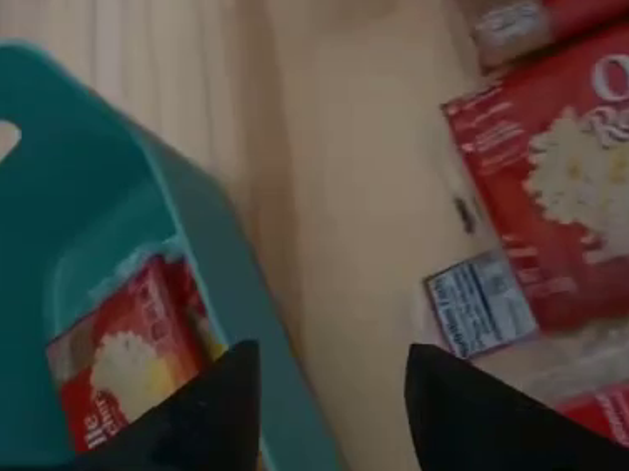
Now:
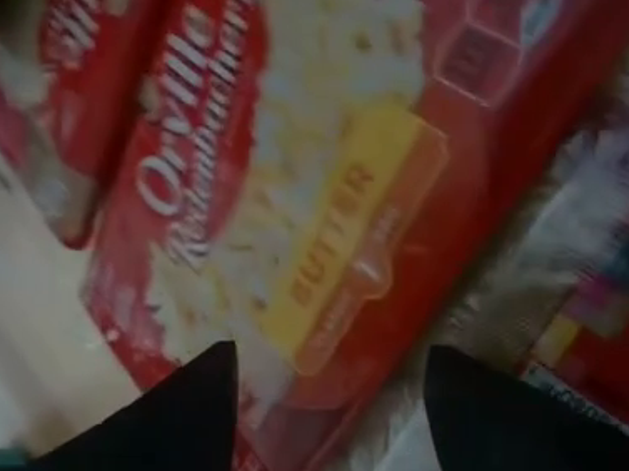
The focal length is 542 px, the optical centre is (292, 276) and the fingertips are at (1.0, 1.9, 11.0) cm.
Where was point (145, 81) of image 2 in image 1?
out of view
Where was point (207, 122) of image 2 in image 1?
out of view
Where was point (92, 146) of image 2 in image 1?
[571, 12]
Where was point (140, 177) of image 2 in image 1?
[601, 64]
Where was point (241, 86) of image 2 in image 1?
out of view
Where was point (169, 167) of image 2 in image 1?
out of view
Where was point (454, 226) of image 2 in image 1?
out of view
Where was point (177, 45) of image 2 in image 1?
out of view
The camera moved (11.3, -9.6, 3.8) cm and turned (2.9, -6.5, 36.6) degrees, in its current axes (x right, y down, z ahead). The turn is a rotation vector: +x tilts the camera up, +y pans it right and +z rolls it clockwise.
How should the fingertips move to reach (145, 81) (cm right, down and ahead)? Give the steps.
Match in image 1: out of view, so can't triangulate
Estimated depth: about 14.5 cm
Right of the camera = (x - centre x) * depth / focal length = (145 - 292) * 14.5 / 542 = -3.9 cm
Down from the camera = (y - centre y) * depth / focal length = (81 - 276) * 14.5 / 542 = -5.2 cm
Offset = (right, down, depth) - fingertips = (-3.9, -5.2, 14.5) - (1.0, 1.9, 11.0) = (-4.9, -7.1, 3.5) cm
Is that point where the fingertips would close? no
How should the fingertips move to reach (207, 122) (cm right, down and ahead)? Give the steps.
Match in image 1: out of view, so can't triangulate
Estimated depth: about 13.6 cm
Right of the camera = (x - centre x) * depth / focal length = (207 - 292) * 13.6 / 542 = -2.1 cm
Down from the camera = (y - centre y) * depth / focal length = (122 - 276) * 13.6 / 542 = -3.9 cm
Offset = (right, down, depth) - fingertips = (-2.1, -3.9, 13.6) - (1.0, 1.9, 11.0) = (-3.1, -5.8, 2.6) cm
Is that point where the fingertips would close? no
